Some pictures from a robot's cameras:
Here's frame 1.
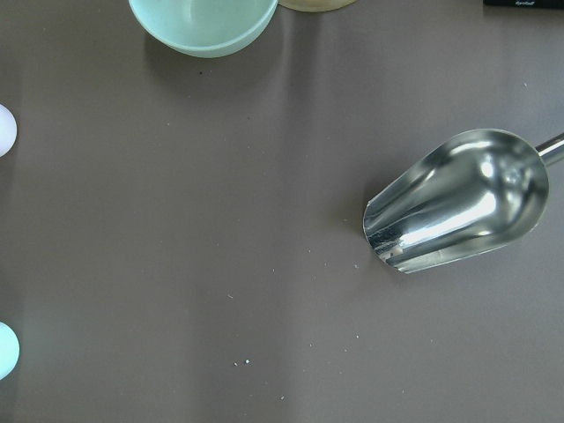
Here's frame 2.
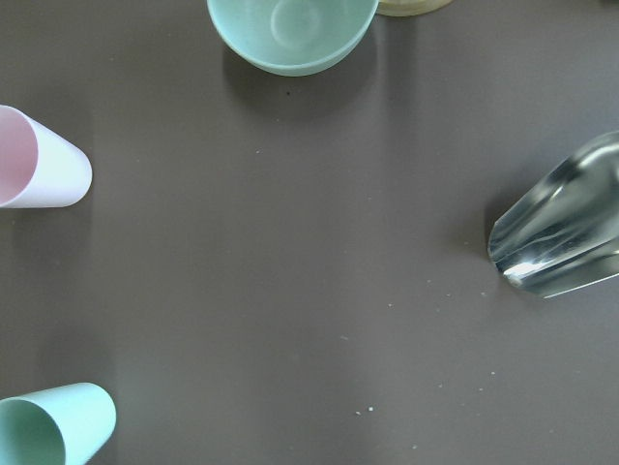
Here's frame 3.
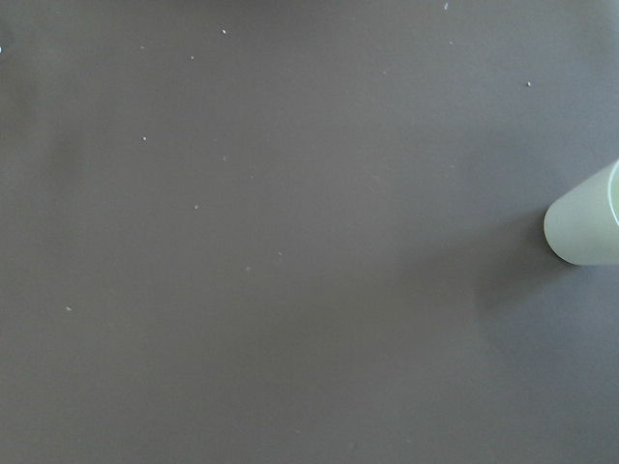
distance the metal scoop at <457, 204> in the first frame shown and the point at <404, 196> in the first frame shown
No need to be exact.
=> That's roughly 0.04m.
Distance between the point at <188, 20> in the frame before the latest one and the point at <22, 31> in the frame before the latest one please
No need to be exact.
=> They're about 0.16m apart.
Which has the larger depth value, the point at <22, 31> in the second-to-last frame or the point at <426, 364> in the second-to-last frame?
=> The point at <22, 31> in the second-to-last frame, by depth.
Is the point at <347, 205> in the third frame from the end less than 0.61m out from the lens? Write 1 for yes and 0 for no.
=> 1
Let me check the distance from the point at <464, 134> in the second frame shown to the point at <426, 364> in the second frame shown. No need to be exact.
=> Roughly 0.19m.
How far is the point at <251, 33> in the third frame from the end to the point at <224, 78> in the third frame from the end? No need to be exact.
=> approx 0.06m
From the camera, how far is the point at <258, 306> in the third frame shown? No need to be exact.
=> Close to 0.32m.
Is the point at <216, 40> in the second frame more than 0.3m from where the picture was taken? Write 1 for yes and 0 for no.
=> 1
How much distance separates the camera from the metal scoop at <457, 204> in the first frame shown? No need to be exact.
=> Somewhere near 0.34m.
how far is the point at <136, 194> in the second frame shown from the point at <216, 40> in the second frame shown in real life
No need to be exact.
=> I'd say 0.16m.
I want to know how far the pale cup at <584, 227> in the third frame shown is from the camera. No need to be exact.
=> The pale cup at <584, 227> in the third frame shown sits about 0.31m away.
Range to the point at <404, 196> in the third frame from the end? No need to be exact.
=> Somewhere near 0.35m.
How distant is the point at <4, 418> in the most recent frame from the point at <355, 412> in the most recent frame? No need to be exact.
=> Straight line: 0.23m.
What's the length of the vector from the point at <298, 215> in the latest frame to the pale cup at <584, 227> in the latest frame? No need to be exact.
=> Around 0.20m, point to point.
